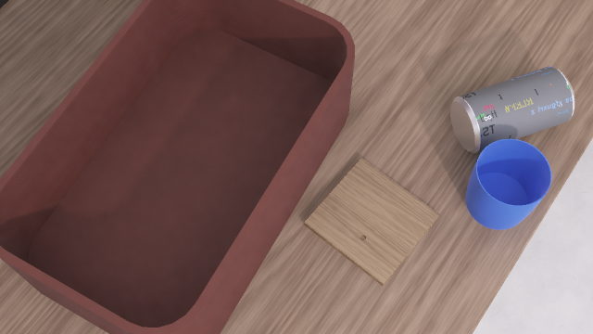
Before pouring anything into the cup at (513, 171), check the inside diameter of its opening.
Around 0.074 m

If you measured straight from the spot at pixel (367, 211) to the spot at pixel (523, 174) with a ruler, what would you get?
Around 0.176 m

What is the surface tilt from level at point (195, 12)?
Around 90 degrees

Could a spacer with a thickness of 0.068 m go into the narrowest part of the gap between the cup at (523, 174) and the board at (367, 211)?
Nope

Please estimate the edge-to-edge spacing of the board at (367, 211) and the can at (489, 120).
Around 0.079 m

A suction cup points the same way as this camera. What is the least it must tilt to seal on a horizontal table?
Around 26 degrees

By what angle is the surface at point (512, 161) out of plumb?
Around 3 degrees

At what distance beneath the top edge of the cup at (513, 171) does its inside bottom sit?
Around 0.071 m

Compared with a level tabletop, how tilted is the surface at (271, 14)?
Around 90 degrees

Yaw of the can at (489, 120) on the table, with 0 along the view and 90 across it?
Around 71 degrees

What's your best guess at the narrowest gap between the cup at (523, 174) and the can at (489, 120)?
Around 0.014 m

